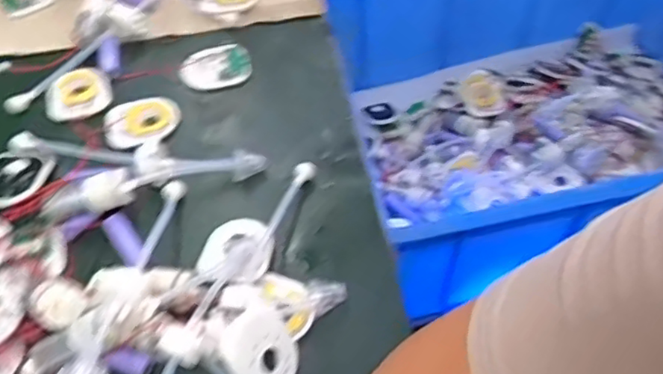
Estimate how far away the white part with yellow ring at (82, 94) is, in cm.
53.5
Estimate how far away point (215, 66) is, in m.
0.550
